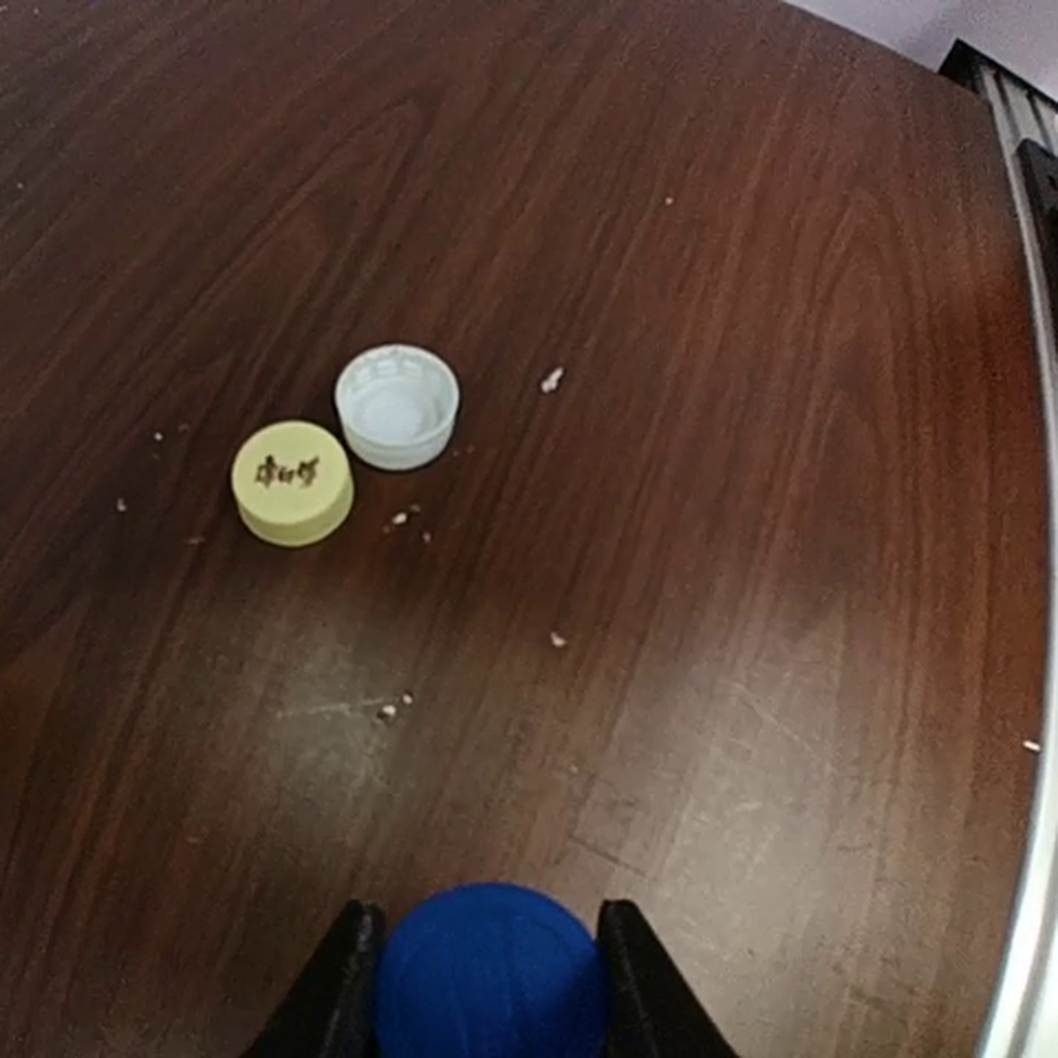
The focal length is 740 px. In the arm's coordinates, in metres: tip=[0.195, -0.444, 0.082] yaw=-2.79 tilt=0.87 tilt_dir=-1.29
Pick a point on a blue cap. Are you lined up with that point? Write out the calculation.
Blue cap: at (490, 975)
Spot straight below the gripper: (490, 936)
Offset right in the image ≈ -0.002 m
Offset up in the image ≈ -0.003 m
Image right, in the arm's axes = (cos(yaw), sin(yaw)) = (cos(-2.79), sin(-2.79)) = (-0.939, -0.344)
Image up, in the arm's axes = (-sin(yaw), cos(yaw)) = (0.344, -0.939)
Move = offset right × image right + offset up × image up = -0.002 × (-0.939, -0.344) + (-0.003) × (0.344, -0.939) = (0.001, 0.004) m
New position = tip + move = (0.195, -0.444) + (0.001, 0.004) = (0.196, -0.440) m
Distance to move = √(0.001² + 0.004²) = 0.004 m
Lined up (within 0.02 m)? 0.004 < 0.02, so yes
